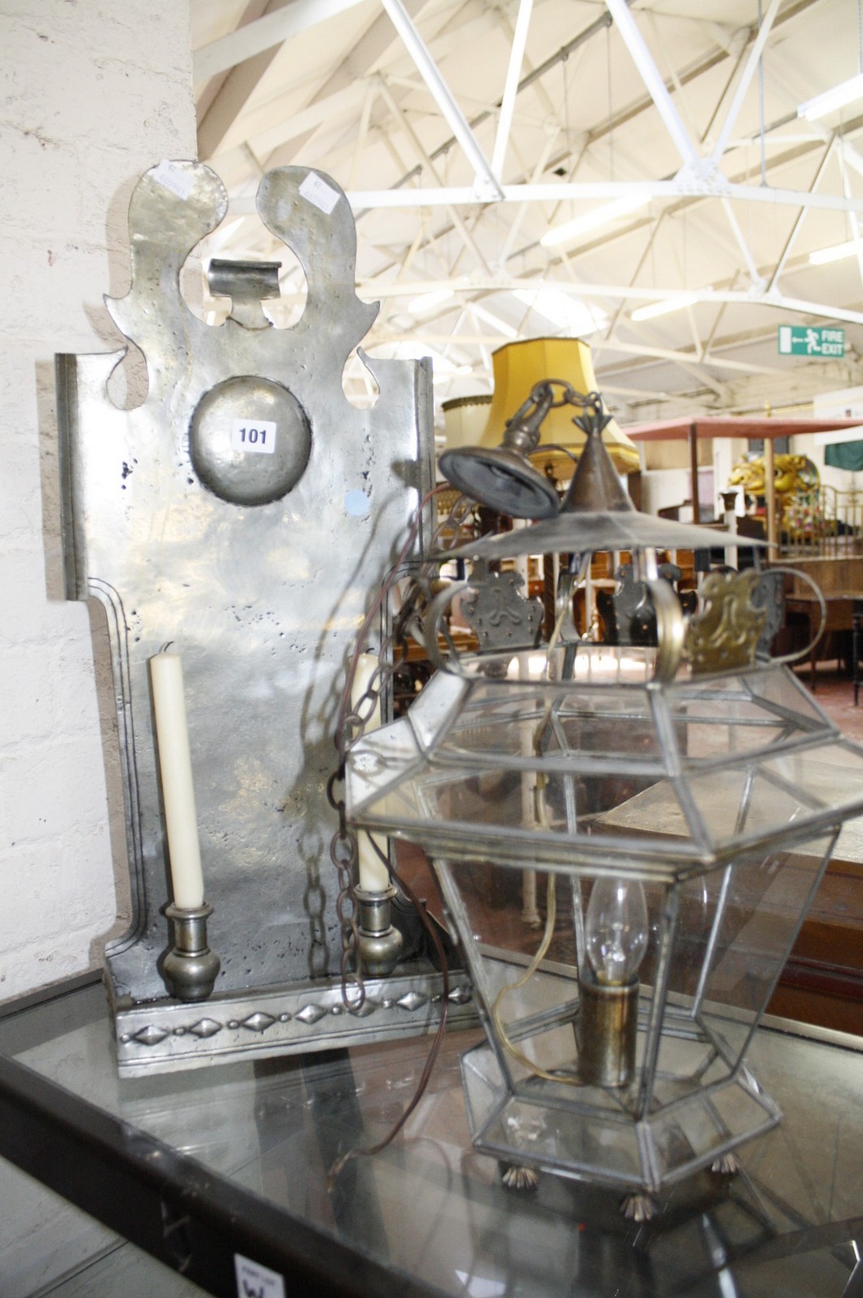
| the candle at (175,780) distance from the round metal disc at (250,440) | 29.1 cm |
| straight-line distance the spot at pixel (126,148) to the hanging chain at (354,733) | 64.3 cm |
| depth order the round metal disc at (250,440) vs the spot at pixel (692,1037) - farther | The round metal disc at (250,440) |
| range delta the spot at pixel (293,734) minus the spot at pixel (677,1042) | 19.4 cm |
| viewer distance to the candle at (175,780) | 93.6 cm |
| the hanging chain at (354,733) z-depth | 101.2 cm |
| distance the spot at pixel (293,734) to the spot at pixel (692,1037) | 41.4 cm |
